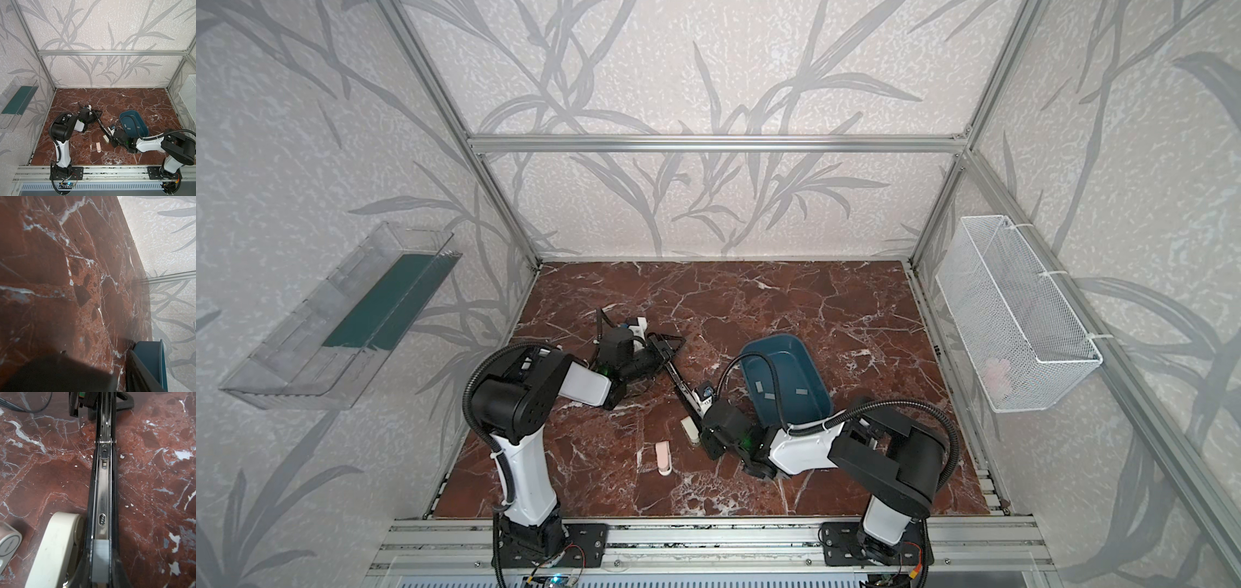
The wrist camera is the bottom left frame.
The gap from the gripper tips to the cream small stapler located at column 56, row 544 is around 1.4 inches.
